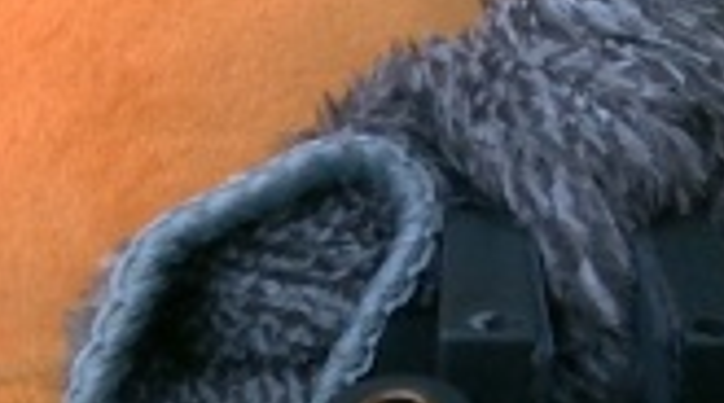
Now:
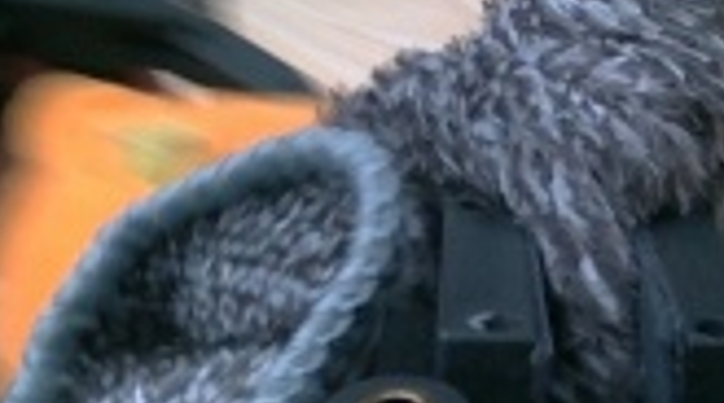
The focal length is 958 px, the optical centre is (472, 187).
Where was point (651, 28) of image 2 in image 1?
moved
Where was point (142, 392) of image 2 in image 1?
moved
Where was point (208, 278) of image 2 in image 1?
moved
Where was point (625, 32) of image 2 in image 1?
moved
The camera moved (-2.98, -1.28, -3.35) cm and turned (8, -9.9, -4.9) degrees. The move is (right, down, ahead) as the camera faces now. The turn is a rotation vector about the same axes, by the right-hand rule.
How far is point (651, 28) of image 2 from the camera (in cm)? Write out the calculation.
Match in image 1: it moved, so can't triangulate
Estimated depth ~ 9.3 cm
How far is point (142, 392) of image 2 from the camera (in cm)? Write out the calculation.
Match in image 1: it moved, so can't triangulate
Estimated depth ~ 9.3 cm
